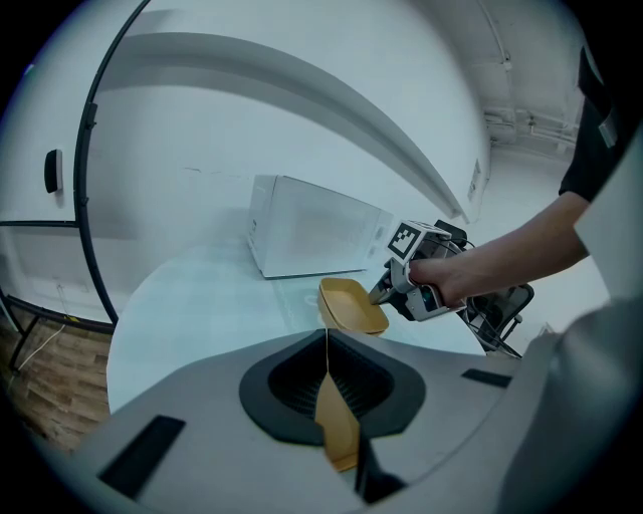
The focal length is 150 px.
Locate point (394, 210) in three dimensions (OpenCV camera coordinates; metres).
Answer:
(0.548, -0.352, 1.085)

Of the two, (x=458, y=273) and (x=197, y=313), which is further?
(x=197, y=313)

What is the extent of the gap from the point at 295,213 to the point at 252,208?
236 millimetres

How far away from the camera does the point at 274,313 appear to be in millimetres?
289

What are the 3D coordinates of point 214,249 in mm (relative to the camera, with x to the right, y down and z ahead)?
(-352, -20, 429)

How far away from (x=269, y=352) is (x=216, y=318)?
237 millimetres

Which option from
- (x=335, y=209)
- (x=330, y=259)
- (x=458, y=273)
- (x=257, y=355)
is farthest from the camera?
(x=330, y=259)

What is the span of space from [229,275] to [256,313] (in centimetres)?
14.5

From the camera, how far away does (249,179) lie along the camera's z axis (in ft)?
1.90

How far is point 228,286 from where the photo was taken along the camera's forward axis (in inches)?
12.30

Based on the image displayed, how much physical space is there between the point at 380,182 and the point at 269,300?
96.5 cm

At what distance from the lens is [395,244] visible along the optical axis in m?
0.24

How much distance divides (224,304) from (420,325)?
0.50 m

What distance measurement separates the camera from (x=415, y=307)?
204 millimetres

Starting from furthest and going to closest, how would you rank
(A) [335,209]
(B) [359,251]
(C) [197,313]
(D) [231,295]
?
(B) [359,251] > (A) [335,209] > (D) [231,295] > (C) [197,313]

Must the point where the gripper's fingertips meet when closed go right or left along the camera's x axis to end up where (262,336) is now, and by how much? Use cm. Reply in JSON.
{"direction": "left", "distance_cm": 11.2}

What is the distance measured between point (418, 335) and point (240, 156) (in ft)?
2.88

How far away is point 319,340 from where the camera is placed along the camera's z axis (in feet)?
0.30

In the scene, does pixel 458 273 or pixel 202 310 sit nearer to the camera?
pixel 458 273

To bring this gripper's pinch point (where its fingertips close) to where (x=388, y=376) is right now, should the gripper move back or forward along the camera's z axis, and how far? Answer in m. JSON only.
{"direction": "back", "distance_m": 0.059}

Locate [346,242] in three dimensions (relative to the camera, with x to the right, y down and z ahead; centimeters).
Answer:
(7.1, -4.1, 46.7)

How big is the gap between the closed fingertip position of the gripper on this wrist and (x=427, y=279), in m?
0.17

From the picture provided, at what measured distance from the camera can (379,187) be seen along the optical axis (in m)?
0.92

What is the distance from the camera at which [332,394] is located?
0.550ft

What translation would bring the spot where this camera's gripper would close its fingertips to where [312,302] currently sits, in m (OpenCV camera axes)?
(-0.033, 0.060, 0.245)

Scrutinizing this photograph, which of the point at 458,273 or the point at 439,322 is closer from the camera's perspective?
the point at 458,273

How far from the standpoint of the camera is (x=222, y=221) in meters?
0.60
